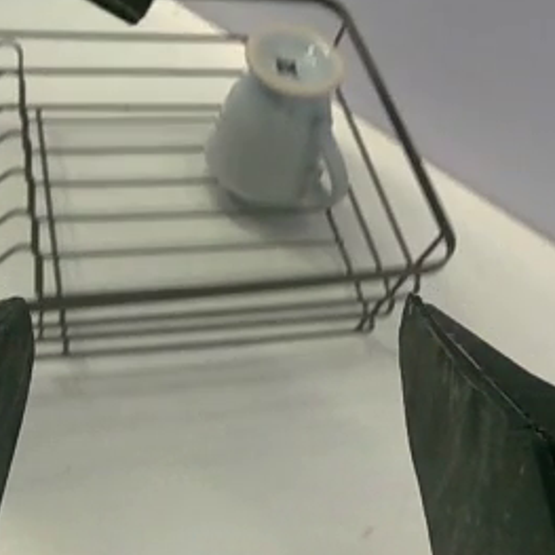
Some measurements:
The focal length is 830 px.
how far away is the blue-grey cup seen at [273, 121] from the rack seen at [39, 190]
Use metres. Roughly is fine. About 0.17 meters apart.
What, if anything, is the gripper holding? Nothing.
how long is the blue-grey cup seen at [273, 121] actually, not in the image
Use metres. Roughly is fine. It's 0.12 meters long.
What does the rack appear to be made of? The rack appears to be made of metal wire.
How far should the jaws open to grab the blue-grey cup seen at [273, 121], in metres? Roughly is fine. The blue-grey cup seen at [273, 121]: about 0.08 meters.
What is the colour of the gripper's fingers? Black or very dark green.
